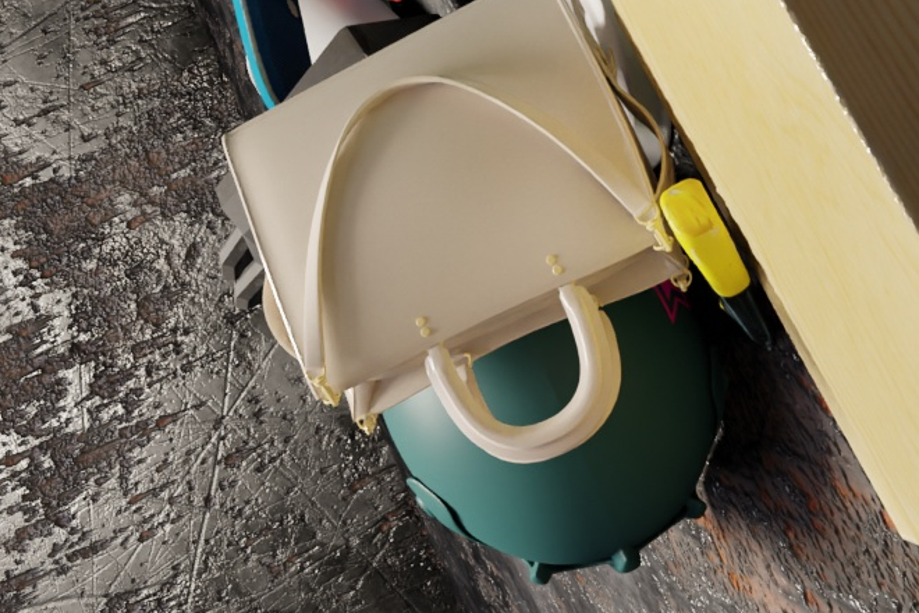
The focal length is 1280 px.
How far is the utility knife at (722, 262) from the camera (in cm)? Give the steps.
Edge pixels: (672, 184), (766, 346)
True size across the line of sight ≈ 7.9 cm
Size in pixels = √((766 - 672)² + (346 - 184)²) = 187 px
Distance = focal length · true size / size in pixels = 1280 · 7.9 / 187 = 54.1 cm
